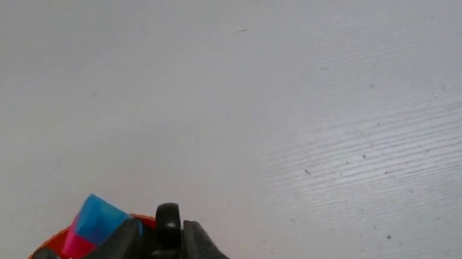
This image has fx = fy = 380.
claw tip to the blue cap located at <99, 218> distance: 5.5 centimetres
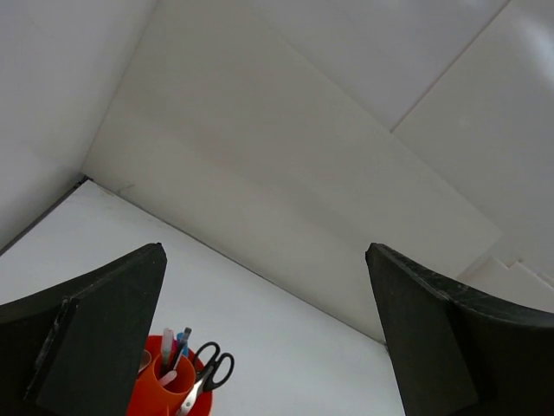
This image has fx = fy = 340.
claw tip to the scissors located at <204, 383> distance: 41.5 centimetres
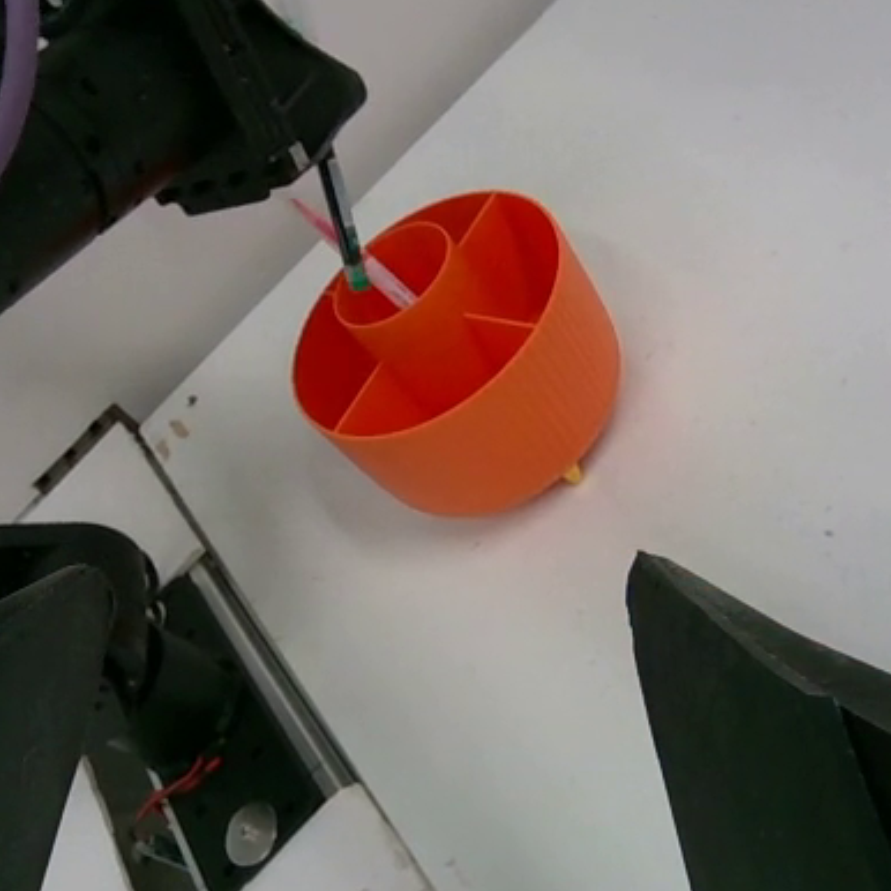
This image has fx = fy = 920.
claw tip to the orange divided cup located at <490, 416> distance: 24.0 centimetres
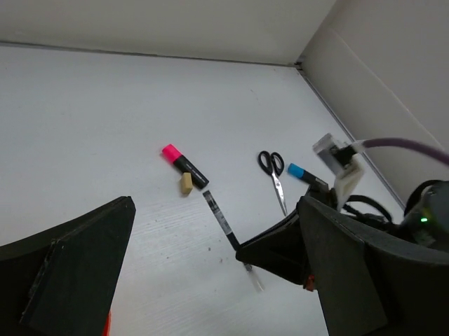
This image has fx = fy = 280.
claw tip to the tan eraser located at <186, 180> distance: 33.9 centimetres
